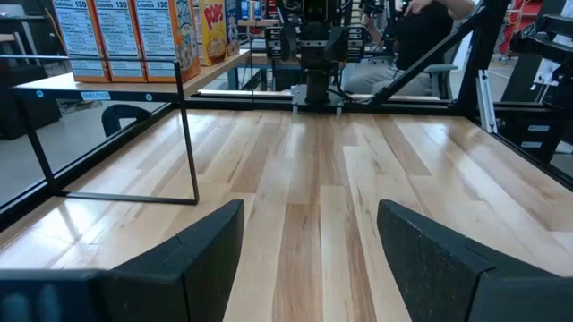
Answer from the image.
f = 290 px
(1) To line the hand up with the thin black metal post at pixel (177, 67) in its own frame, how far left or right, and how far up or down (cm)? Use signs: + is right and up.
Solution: [-12.8, 4.7]
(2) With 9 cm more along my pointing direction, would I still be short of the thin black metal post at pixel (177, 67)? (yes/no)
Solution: yes
